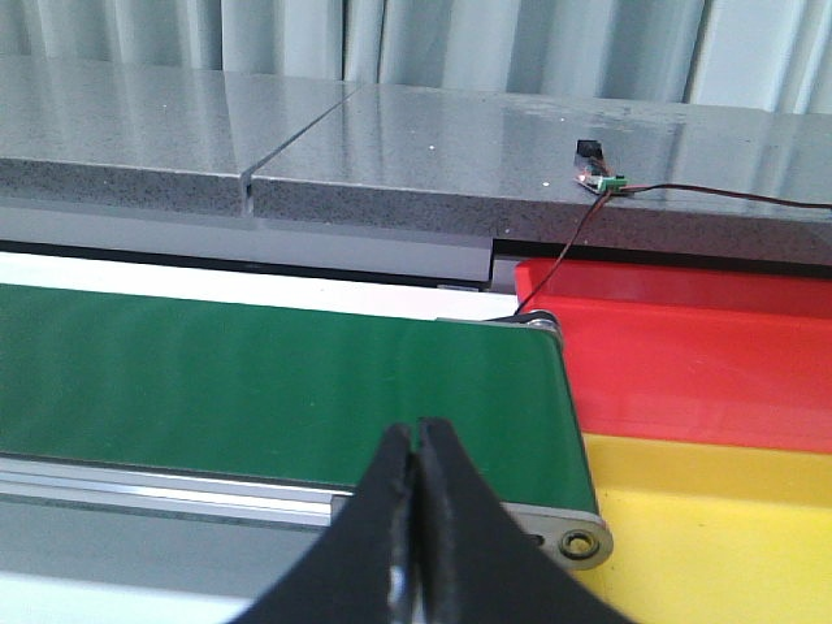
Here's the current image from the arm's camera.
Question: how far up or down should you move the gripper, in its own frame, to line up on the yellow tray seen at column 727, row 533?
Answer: down: 167 millimetres

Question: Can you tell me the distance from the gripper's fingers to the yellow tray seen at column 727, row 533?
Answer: 295 millimetres

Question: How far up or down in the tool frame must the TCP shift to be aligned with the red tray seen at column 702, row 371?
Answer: down: 155 millimetres

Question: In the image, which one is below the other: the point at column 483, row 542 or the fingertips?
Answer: the point at column 483, row 542

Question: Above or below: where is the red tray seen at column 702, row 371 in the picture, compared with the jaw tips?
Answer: above

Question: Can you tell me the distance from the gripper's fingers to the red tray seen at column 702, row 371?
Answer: 436 millimetres

